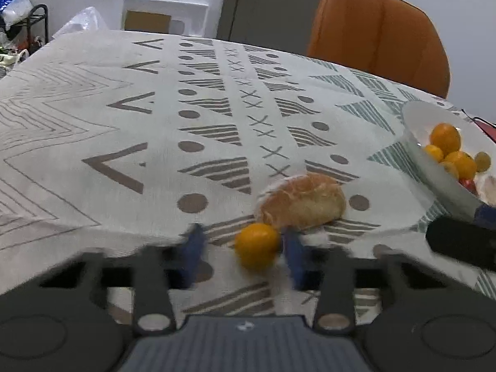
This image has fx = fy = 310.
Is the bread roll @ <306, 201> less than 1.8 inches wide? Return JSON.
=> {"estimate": true}
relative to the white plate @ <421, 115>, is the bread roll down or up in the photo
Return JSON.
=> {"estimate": "down"}
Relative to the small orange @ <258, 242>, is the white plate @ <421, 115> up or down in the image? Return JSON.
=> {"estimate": "up"}
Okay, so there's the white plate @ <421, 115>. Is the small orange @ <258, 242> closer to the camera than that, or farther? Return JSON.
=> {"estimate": "closer"}
